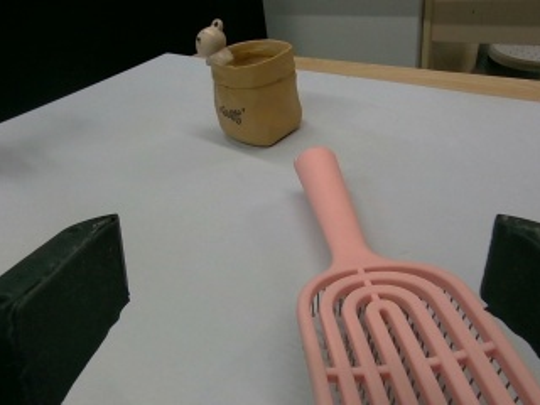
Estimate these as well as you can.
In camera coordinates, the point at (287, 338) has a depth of 18.1 centimetres.
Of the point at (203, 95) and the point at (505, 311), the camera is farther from the point at (203, 95).
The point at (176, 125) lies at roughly 41.8 centimetres from the camera.
